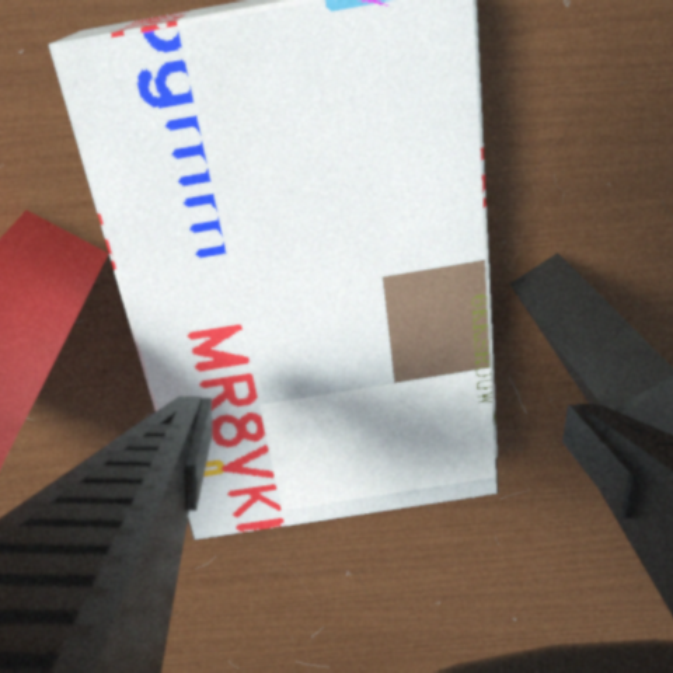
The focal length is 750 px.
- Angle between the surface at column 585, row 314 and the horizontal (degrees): 90°
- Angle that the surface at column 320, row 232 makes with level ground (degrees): 0°
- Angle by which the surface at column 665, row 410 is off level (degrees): 0°
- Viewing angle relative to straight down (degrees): 27°
